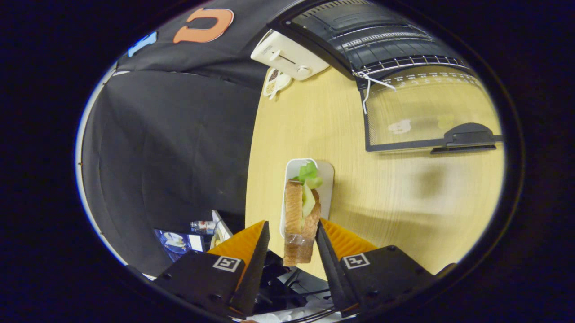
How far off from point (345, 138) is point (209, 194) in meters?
0.930

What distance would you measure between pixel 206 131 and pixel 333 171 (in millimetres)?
785

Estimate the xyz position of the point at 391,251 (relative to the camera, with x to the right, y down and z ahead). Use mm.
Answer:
(65, 62, 62)

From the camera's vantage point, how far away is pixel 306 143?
27.8 centimetres

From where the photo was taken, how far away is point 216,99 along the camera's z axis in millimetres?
674

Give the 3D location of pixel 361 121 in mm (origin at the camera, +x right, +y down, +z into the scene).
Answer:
(104, -78, 192)

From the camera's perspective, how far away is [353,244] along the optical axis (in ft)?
0.288

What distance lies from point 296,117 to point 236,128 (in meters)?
0.627

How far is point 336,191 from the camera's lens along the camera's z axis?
216 mm

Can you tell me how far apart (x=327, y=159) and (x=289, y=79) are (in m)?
0.281

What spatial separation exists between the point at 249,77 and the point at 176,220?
114.8 cm

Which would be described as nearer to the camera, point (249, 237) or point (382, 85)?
point (249, 237)

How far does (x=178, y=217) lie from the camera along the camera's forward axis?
0.731 meters

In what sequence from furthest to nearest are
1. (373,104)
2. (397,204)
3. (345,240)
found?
(373,104) → (397,204) → (345,240)

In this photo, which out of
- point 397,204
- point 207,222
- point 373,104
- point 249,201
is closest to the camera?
point 397,204

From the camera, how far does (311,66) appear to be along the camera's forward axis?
23.9 centimetres

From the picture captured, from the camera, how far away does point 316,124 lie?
26.3cm

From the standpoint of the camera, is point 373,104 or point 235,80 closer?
point 373,104

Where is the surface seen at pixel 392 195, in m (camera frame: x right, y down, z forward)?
(0.124, 0.040, 0.147)

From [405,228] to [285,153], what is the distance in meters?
0.279

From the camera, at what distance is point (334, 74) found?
0.230m

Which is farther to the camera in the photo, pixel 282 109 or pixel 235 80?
pixel 235 80

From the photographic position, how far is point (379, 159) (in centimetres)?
16.7
